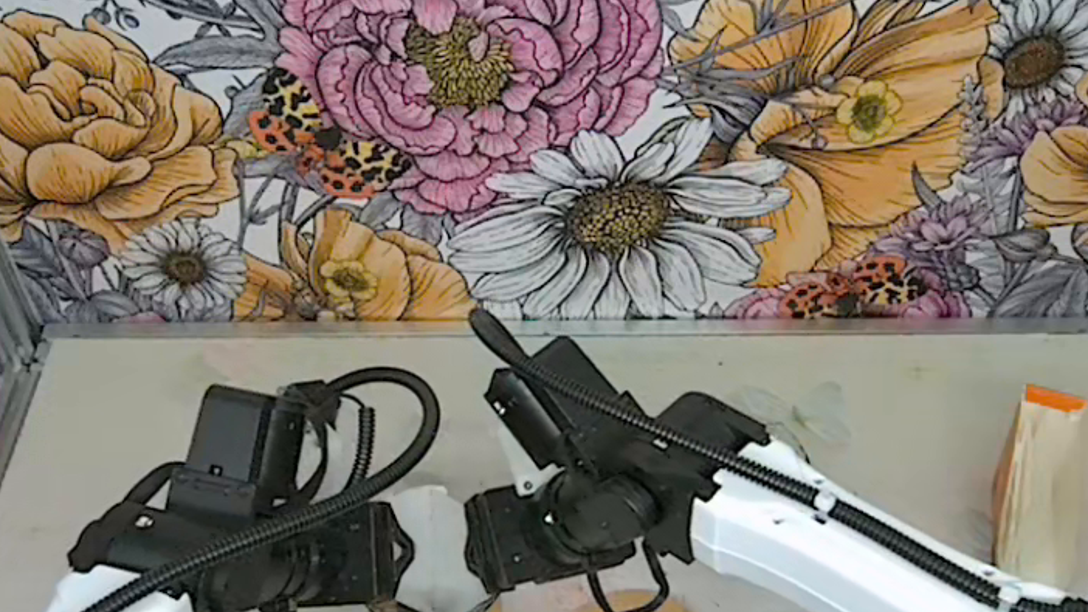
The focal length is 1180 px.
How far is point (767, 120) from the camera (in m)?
1.09
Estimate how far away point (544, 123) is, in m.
1.09
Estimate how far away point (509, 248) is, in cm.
120.2
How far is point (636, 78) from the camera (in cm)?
105.2
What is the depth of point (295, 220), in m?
1.18
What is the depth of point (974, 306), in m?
1.28
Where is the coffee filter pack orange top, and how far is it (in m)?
(1032, 502), 1.003 m
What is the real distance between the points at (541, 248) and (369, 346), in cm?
21.3
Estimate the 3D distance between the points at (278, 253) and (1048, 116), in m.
0.76
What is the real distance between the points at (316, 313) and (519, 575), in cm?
60.2
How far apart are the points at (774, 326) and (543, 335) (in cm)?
25.6
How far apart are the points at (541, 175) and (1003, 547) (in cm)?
54.1
